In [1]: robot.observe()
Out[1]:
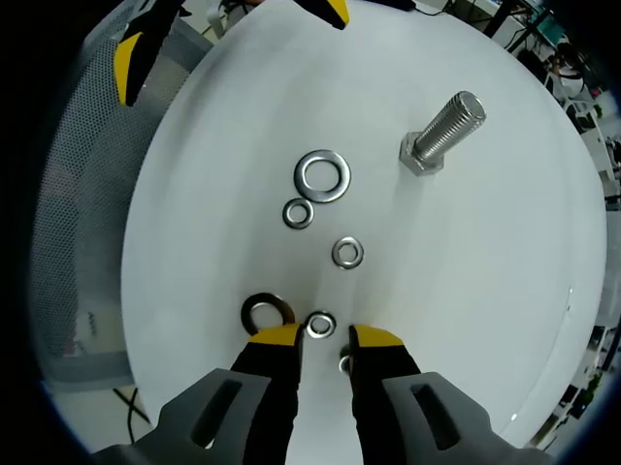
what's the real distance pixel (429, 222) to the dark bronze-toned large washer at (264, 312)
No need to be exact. ~12 centimetres.
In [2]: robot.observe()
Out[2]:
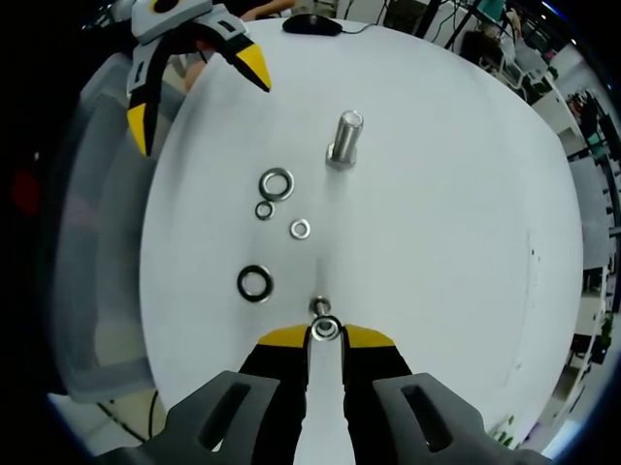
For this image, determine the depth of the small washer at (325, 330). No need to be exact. ~12 centimetres.
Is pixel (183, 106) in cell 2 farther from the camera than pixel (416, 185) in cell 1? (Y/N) Y.
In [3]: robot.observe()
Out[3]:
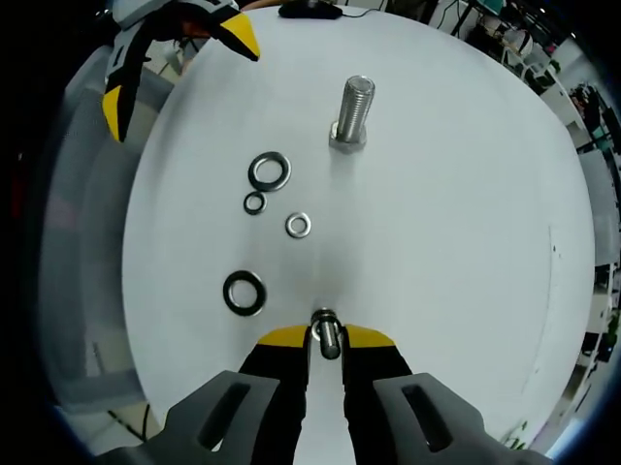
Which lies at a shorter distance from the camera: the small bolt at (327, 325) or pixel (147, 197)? The small bolt at (327, 325).
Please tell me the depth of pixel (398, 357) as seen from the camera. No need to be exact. ~7 centimetres.
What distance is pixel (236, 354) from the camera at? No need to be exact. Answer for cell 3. ~14 centimetres.
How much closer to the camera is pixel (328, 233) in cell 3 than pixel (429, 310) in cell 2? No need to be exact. 4 centimetres.
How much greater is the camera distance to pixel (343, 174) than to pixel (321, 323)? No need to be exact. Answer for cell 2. ~8 centimetres.
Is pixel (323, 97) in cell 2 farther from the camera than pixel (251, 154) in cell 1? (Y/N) Y.
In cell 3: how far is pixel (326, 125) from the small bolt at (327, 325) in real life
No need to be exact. ~16 centimetres.
